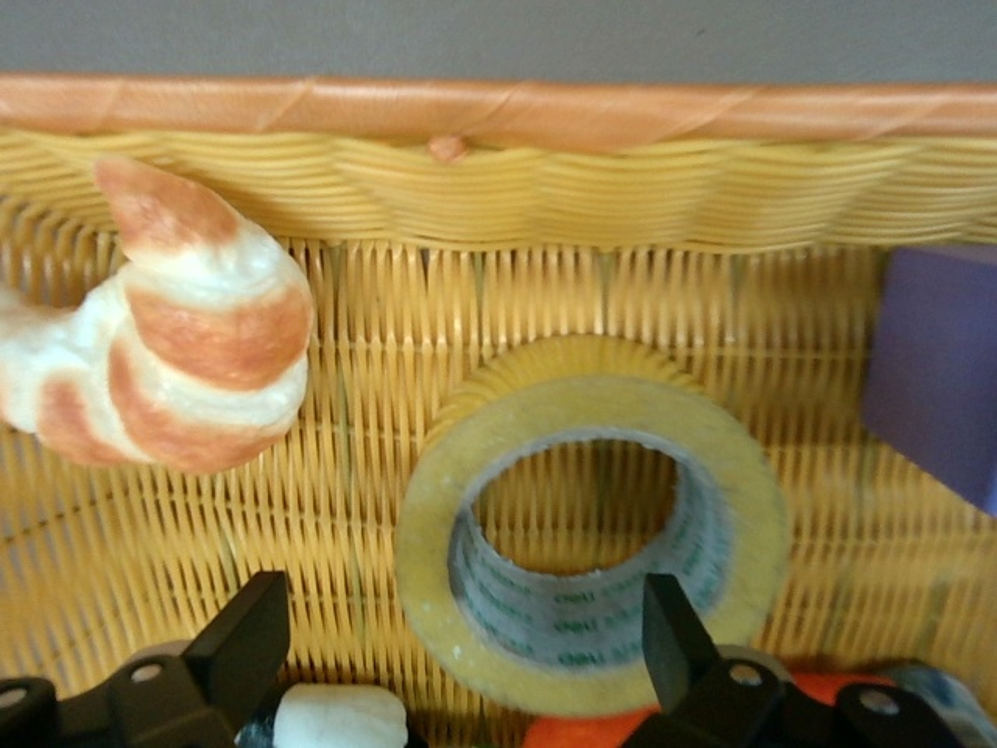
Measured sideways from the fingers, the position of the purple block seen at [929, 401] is 0.131 m to the right.
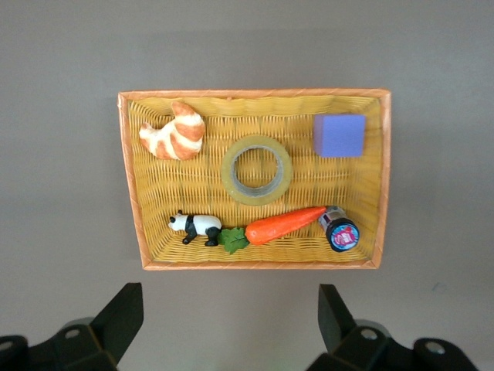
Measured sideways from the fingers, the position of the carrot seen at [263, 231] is 0.034 m to the right.
